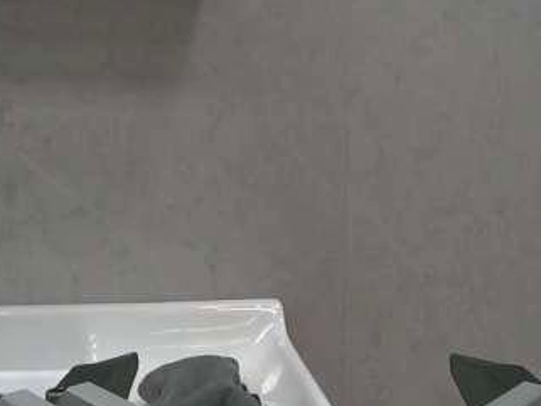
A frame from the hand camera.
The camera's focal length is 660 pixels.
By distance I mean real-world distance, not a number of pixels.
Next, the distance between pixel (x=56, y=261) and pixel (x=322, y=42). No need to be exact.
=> Approximately 39 centimeters.
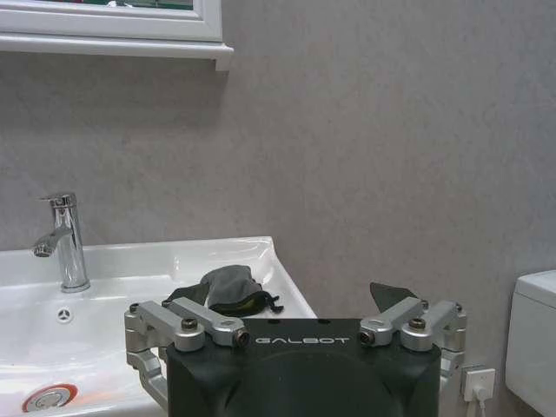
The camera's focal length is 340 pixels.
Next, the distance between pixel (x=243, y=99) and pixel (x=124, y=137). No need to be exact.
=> Approximately 26 centimeters.
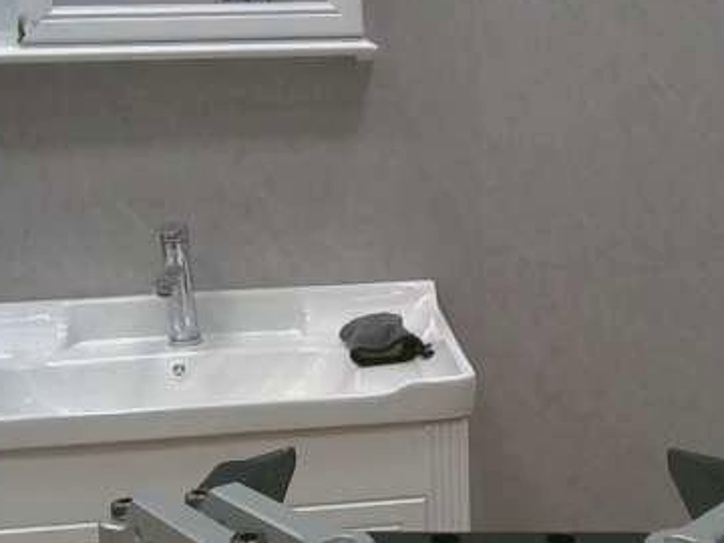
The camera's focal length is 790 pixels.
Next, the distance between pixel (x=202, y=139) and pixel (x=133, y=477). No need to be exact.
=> Approximately 59 centimeters.
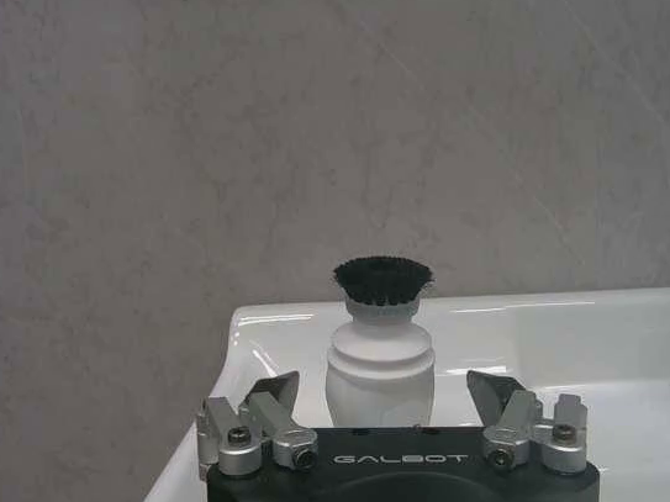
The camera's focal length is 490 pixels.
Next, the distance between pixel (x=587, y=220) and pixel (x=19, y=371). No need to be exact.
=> Approximately 48 centimeters.
